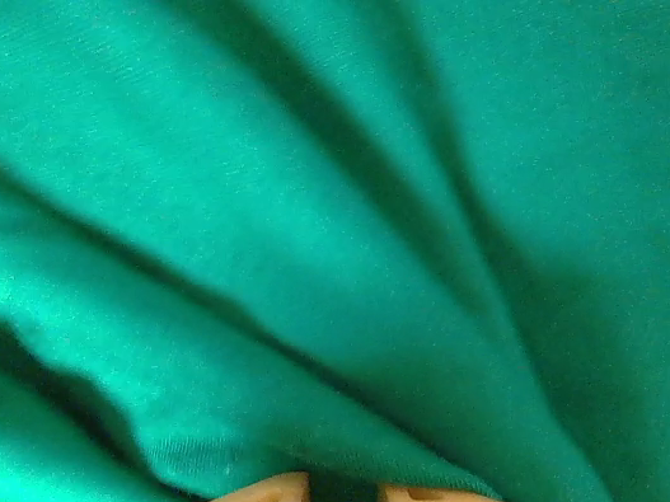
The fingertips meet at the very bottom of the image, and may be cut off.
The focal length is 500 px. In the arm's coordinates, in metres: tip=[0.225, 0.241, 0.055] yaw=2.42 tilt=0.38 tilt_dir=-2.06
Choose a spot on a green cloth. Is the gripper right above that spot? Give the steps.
Green cloth: pixel (383, 149)
Going straight down, the gripper lands at: (344, 493)
Gap right in the picture ≈ 0.008 m
Gap up in the picture ≈ 0.062 m
Picture right, in the arm's axes = (cos(yaw), sin(yaw)) = (cos(2.42), sin(2.42)) = (-0.751, 0.661)
Picture up, in the arm's axes = (-sin(yaw), cos(yaw)) = (-0.661, -0.751)
Move = gap right × picture right + gap up × picture up = 0.008 × (-0.751, 0.661) + 0.062 × (-0.661, -0.751) = (-0.047, -0.041) m
New position = tip + move = (0.225, 0.241) + (-0.047, -0.041) = (0.178, 0.200) m
Length of the move = √((-0.047)² + (-0.041)²) = 0.062 m
Lined up (within 0.02 m)? 0.062 ≥ 0.02, so no
